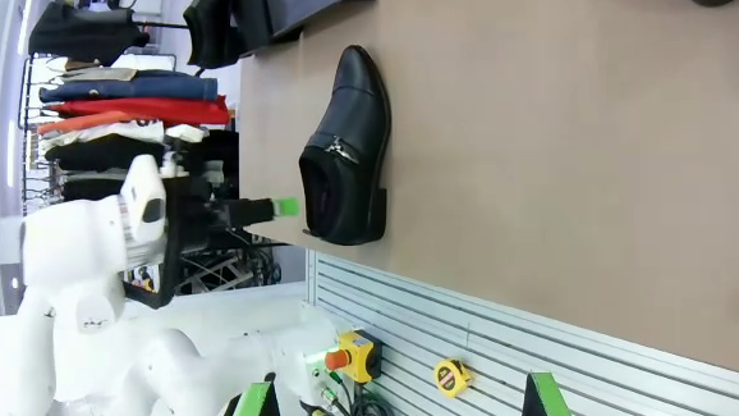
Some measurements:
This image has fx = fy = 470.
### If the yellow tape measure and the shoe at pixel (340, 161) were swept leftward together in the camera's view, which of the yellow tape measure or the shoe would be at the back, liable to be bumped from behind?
the yellow tape measure

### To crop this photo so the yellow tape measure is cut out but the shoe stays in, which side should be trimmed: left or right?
right

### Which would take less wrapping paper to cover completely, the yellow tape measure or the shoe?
the yellow tape measure

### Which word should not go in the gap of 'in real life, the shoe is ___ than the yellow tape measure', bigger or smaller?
smaller

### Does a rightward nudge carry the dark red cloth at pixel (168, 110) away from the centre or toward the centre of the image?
toward the centre

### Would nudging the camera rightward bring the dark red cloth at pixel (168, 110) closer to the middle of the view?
no

